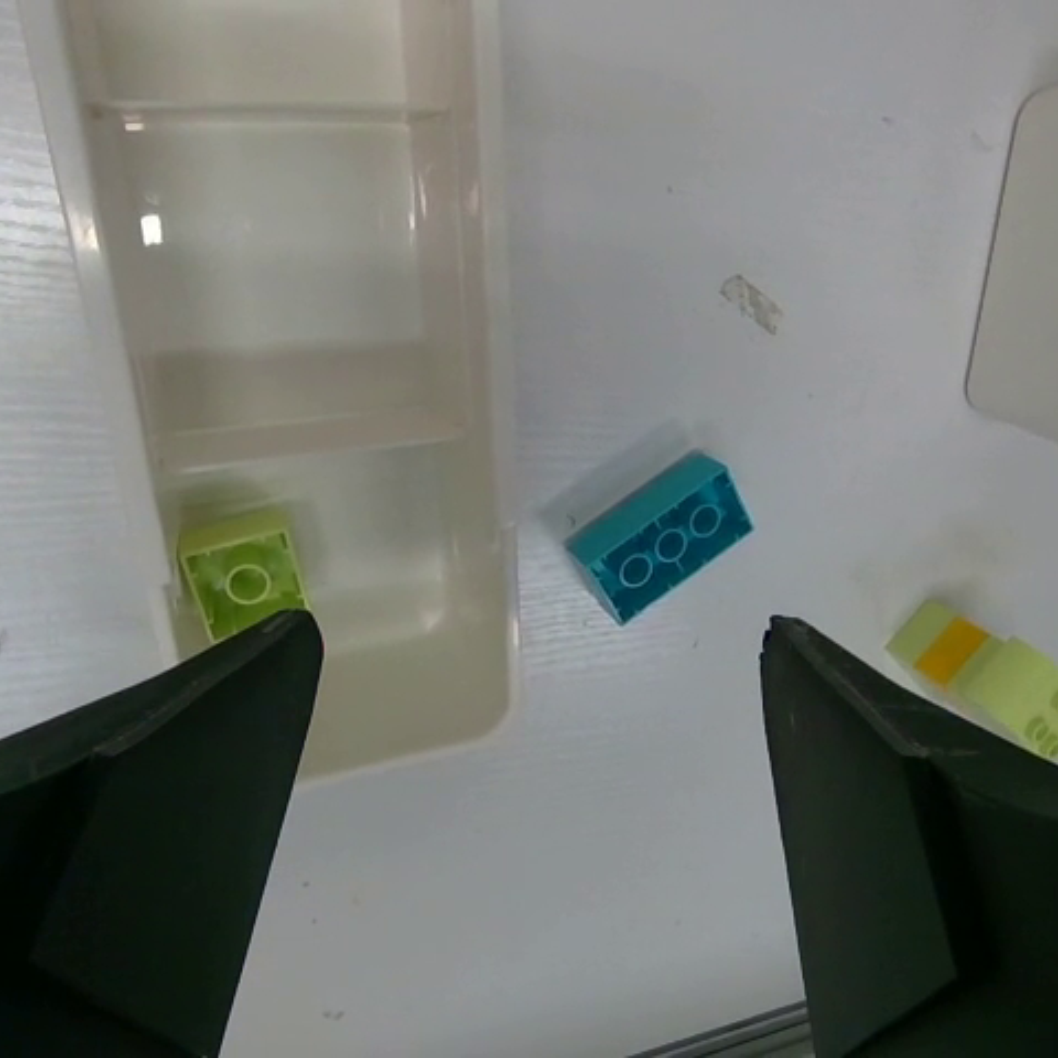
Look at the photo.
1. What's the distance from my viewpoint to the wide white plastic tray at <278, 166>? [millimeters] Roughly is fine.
244 millimeters
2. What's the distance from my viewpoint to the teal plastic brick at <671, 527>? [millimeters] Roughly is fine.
318 millimeters
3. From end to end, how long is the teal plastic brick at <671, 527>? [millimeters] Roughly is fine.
64 millimeters
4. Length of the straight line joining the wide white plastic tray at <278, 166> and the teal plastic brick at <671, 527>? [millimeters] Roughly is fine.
174 millimeters
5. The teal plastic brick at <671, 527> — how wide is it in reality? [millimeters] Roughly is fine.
38 millimeters
